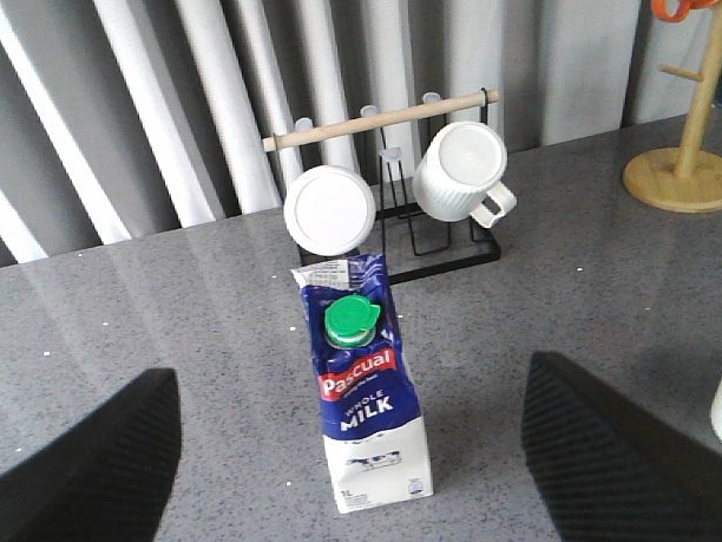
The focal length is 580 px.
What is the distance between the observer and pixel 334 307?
0.365 meters

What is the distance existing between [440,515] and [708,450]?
41.6 centimetres

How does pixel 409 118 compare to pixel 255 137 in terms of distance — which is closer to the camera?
pixel 409 118

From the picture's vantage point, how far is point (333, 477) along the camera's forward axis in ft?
1.416

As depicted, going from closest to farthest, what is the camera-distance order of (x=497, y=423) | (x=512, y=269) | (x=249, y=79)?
1. (x=497, y=423)
2. (x=512, y=269)
3. (x=249, y=79)

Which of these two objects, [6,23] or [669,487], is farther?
[6,23]

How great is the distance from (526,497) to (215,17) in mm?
569

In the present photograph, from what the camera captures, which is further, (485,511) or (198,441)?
(198,441)

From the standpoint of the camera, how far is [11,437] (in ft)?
1.878

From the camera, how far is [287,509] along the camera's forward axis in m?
0.478

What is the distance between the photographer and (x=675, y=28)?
2.428ft

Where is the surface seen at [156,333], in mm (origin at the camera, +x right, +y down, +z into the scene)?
(-227, 69, 652)

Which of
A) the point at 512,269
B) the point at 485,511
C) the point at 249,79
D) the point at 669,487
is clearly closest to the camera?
the point at 669,487

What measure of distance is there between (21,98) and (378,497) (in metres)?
0.619

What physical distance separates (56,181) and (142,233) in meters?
0.123

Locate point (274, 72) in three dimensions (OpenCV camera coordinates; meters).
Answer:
(-0.104, -0.237, 0.687)

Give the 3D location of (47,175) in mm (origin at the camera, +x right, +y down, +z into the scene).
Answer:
(-402, -123, 749)

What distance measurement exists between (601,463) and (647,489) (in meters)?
0.011

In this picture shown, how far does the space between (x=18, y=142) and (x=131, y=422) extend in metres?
0.754

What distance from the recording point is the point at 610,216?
0.695m

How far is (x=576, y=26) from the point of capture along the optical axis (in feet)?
2.379

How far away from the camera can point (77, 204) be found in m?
0.790

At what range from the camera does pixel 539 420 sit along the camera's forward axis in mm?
102
